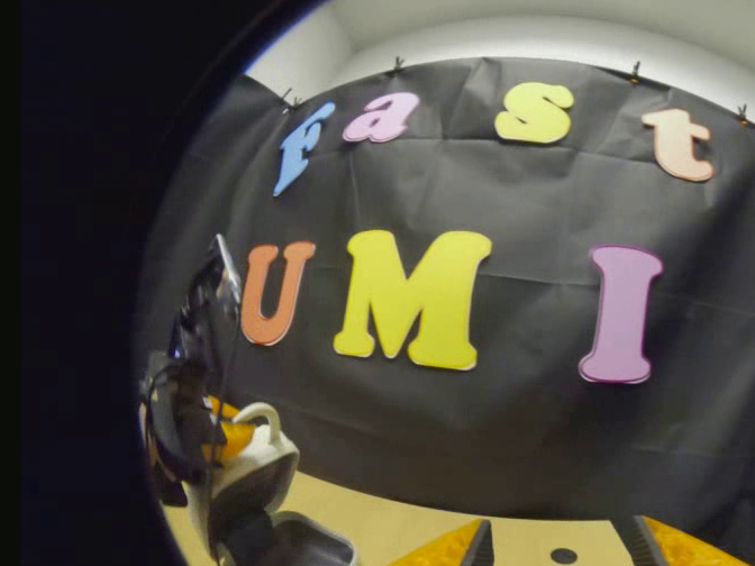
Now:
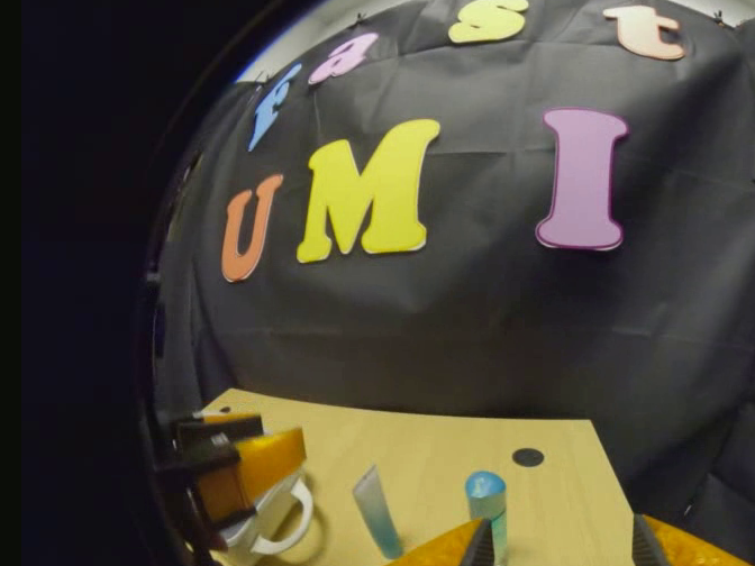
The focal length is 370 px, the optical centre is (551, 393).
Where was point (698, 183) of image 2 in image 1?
[713, 311]
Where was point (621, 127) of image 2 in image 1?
[657, 266]
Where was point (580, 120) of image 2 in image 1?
[622, 259]
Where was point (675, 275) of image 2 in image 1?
[689, 398]
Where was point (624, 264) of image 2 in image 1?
[647, 389]
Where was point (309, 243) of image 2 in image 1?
[348, 335]
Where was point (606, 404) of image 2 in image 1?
[622, 508]
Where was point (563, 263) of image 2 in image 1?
[597, 390]
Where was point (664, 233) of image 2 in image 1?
[682, 359]
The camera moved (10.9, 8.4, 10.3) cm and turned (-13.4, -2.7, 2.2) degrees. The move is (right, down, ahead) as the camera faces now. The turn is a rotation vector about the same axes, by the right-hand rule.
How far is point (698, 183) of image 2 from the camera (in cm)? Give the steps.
Match in image 1: (713, 311)
Lens distortion: too large to triangulate
Depth ≈ 63.6 cm
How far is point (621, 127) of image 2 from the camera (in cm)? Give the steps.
Match in image 1: (657, 266)
Lens distortion: too large to triangulate
Depth ≈ 55.7 cm
